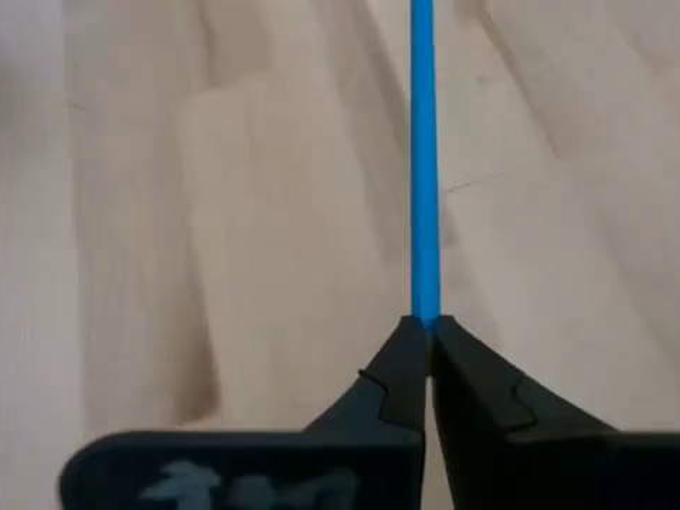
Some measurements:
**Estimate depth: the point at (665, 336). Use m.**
0.140

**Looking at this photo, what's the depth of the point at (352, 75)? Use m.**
0.193

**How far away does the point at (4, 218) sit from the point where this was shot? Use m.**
0.195

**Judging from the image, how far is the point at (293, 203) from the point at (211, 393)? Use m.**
0.074

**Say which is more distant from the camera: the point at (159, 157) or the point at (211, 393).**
point at (159, 157)

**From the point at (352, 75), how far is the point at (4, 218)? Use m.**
0.152

